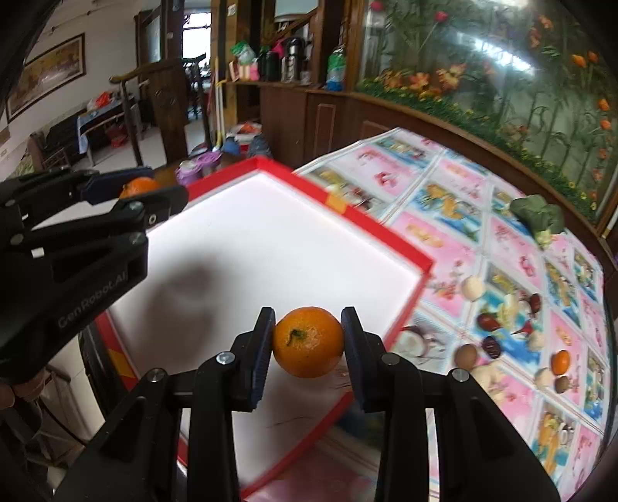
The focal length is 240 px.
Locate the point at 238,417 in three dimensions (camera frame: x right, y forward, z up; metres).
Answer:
(-0.047, 0.133, -0.113)

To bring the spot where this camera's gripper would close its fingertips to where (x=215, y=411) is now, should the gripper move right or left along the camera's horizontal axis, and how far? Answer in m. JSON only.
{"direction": "left", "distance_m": 0.026}

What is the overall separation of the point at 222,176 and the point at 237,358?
0.843 feet

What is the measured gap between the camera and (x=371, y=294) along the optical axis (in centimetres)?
21.4

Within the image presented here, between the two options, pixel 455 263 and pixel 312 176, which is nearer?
pixel 455 263

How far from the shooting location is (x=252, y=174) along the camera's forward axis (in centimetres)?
31.7

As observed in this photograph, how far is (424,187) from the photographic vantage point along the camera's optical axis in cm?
37.7

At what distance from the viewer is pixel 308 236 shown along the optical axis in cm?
25.1

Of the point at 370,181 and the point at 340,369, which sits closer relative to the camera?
the point at 340,369

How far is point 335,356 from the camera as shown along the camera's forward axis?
0.331ft

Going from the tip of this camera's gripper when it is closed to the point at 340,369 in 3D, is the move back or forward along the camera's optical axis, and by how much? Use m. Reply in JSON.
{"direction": "forward", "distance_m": 0.033}

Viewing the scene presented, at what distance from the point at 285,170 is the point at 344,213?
97 millimetres

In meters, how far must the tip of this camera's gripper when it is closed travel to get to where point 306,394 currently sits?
0.067

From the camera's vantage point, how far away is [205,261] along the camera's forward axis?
0.704ft

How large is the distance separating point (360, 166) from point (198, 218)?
28.1cm

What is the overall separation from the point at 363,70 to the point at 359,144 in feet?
3.732

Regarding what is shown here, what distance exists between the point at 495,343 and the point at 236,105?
7.210 ft

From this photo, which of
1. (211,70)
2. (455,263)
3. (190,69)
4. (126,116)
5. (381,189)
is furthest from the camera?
(190,69)

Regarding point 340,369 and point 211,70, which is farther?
point 211,70

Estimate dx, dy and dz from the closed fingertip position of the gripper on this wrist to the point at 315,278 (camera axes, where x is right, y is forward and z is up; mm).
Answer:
(8, 88, 15)

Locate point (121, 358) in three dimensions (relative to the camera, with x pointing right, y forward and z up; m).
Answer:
(-0.141, 0.128, -0.080)

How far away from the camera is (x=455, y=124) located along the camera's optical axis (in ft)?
3.155

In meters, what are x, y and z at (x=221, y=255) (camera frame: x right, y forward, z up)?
(-0.082, 0.222, -0.001)

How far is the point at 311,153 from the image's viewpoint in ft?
4.963

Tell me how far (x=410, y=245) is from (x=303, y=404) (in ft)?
0.582

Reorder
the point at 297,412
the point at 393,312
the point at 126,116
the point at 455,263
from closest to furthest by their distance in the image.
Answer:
the point at 297,412
the point at 393,312
the point at 455,263
the point at 126,116

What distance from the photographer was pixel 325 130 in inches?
54.43
